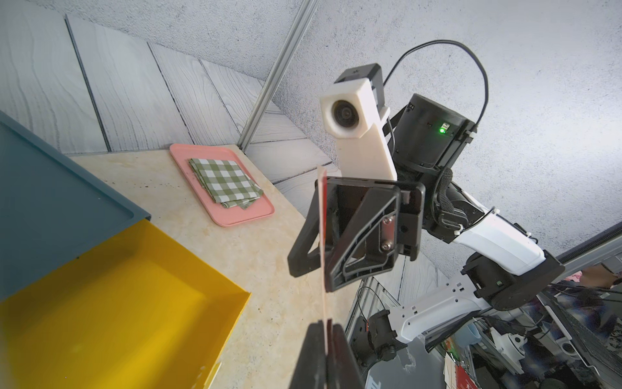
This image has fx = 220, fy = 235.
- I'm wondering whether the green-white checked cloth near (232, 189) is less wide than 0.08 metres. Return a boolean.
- false
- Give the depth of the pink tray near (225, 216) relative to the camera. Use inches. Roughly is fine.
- 24 inches
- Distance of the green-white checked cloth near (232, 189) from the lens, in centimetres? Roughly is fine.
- 67 centimetres
